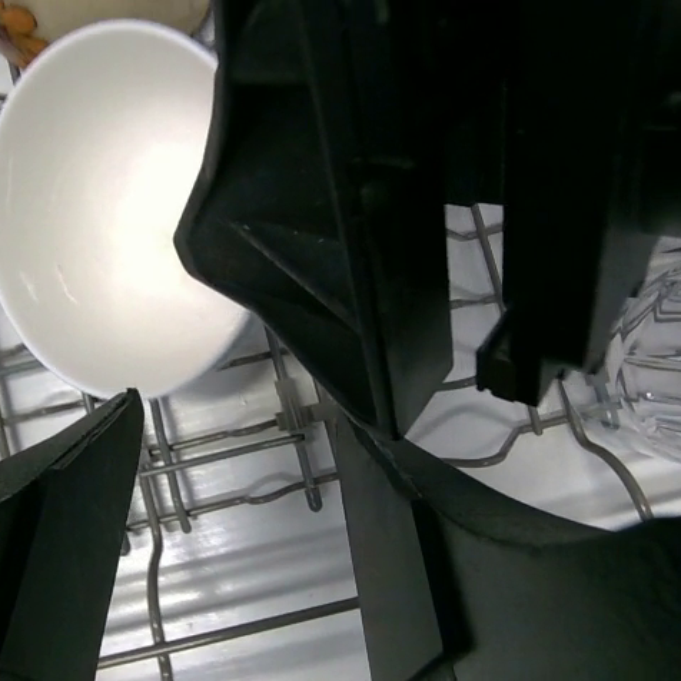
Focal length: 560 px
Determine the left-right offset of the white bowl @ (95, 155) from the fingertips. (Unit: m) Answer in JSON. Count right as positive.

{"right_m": -0.052}

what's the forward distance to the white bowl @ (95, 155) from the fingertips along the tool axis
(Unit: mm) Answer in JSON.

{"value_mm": 89}

